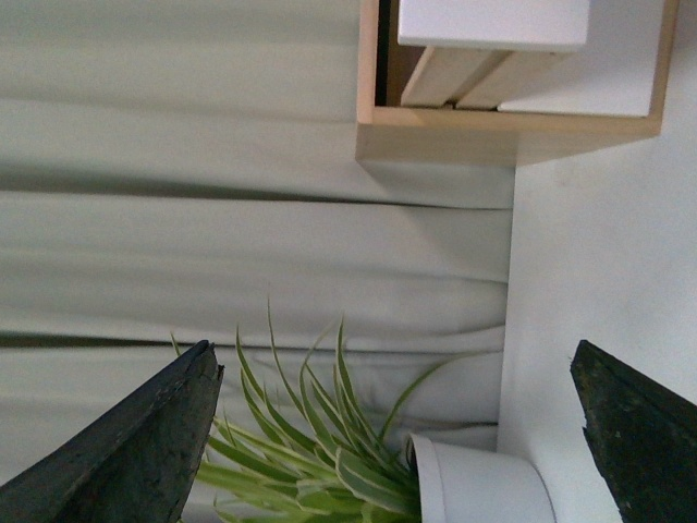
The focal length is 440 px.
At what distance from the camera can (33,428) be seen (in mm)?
555

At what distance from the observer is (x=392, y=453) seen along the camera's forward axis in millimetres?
522

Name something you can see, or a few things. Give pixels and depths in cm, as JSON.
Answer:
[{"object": "white pot", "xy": [479, 491], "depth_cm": 43.4}, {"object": "drawer", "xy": [490, 22], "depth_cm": 17.7}]

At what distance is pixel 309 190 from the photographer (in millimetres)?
545

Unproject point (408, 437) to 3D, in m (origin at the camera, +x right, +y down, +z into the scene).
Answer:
(0.068, 0.191, 0.488)

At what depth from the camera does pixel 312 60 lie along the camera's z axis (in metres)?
0.551

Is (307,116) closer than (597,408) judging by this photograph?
No

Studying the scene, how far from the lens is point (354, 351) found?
55.5cm

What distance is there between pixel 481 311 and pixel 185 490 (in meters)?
0.535

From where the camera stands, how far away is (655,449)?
2.96 inches

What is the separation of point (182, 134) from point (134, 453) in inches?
21.12

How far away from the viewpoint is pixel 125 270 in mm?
540

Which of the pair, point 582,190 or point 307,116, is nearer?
point 582,190

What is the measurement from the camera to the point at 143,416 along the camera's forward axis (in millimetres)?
72

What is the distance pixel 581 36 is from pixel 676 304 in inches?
8.03

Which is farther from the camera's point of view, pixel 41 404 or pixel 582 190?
pixel 41 404

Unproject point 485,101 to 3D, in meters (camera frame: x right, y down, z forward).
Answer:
(0.086, -0.104, 0.272)
